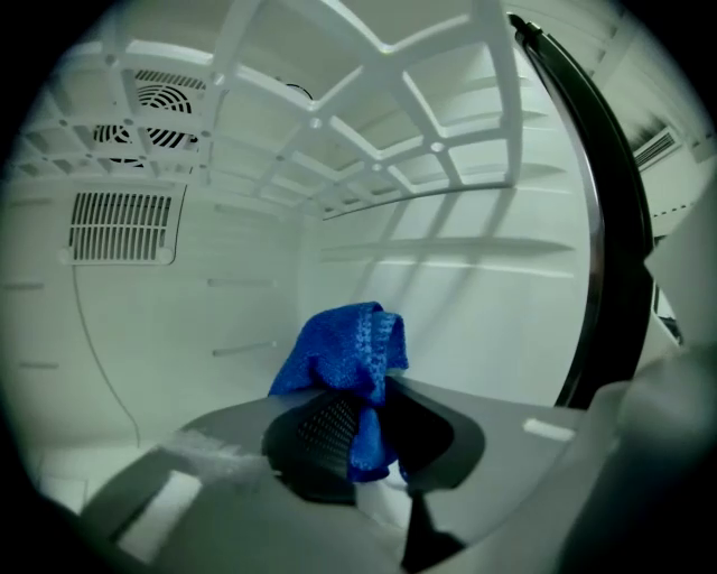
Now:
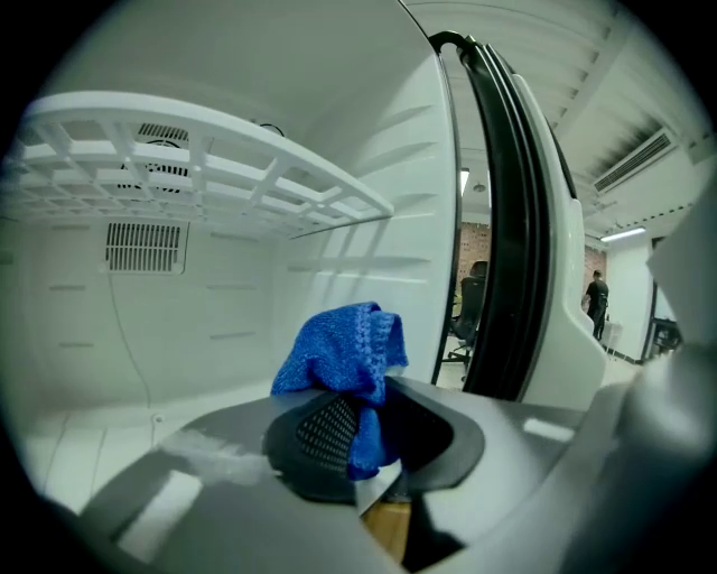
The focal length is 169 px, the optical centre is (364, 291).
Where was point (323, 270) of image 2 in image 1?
[392, 257]
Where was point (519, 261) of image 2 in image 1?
moved
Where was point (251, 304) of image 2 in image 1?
[268, 306]
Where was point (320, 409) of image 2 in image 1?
on the gripper
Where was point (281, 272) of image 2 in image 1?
[310, 263]
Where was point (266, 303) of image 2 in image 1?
[288, 304]
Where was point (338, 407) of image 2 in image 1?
on the gripper
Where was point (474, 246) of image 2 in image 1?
hidden
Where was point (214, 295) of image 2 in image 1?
[216, 294]
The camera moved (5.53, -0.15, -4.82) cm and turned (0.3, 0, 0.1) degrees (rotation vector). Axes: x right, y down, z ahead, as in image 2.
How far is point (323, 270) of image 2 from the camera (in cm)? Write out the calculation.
Same point in image 1: (392, 257)
Lens distortion: small
Corrected for the turn = (392, 257) rotated by (-0.3, 0, -0.1) degrees = (392, 258)
Disparity in x = 392 - 323 = 69 px
Pixels from centre = 392 - 364 = 28 px
Depth = (focal length · move right - pixels from centre · move ahead) / disparity = (169 · 5.53 - 28 · (-4.82)) / 69 = (934.57 - (-134.96)) / 69 = 1069.53 / 69 = 15.5 cm
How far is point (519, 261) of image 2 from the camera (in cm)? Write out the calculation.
Same point in image 1: it moved, so can't triangulate
Estimated depth ≈ 6.9 cm
